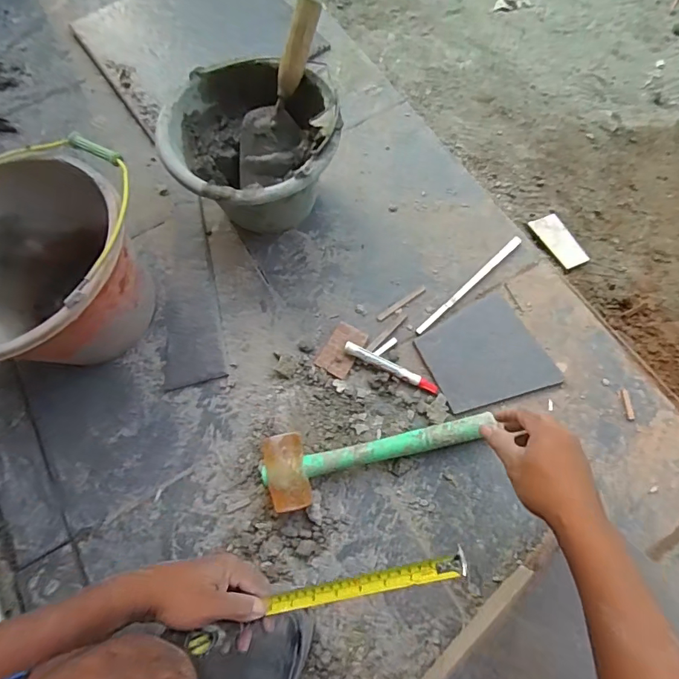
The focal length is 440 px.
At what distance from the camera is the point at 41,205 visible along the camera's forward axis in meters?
0.679

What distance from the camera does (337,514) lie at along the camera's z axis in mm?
591

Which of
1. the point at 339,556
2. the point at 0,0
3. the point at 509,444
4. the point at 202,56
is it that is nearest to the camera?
the point at 509,444

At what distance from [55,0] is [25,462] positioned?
3.294 ft

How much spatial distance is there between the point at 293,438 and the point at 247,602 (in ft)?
0.641

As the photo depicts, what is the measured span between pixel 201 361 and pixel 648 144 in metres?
0.989

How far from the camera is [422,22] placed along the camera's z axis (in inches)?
39.79

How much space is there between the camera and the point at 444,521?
58.6cm

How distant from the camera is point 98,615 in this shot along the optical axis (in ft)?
1.215

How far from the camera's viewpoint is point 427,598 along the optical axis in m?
0.561

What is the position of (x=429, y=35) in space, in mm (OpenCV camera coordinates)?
(201, -682, 966)

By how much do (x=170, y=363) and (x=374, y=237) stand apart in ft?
1.248

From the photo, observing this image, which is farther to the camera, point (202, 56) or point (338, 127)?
point (202, 56)

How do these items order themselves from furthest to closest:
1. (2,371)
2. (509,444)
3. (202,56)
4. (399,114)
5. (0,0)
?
1. (0,0)
2. (202,56)
3. (399,114)
4. (2,371)
5. (509,444)

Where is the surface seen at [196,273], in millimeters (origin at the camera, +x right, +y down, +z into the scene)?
(-232, -108, 724)

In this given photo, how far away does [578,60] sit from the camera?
98.3 centimetres

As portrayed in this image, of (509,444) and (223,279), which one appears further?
(223,279)

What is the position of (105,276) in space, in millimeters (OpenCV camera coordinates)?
(-272, -73, 519)

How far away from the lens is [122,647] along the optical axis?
229mm

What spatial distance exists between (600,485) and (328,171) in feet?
2.130

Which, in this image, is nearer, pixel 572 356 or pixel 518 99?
pixel 572 356

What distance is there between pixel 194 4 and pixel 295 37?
527mm

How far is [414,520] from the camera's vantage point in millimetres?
589
